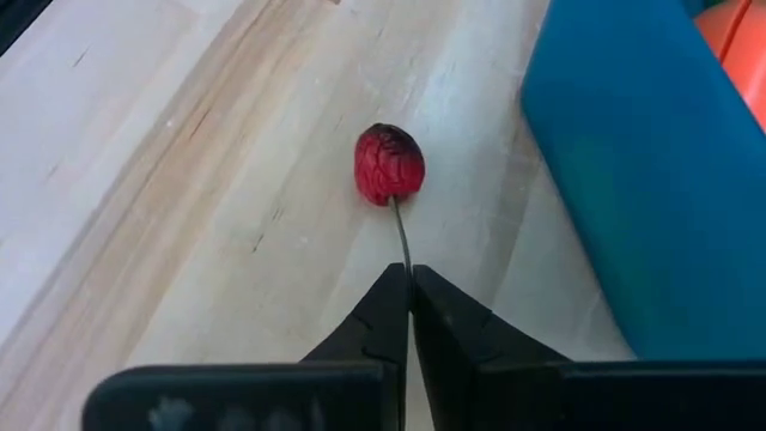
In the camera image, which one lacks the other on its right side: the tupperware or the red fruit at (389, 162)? the tupperware
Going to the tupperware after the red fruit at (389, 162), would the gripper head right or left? right
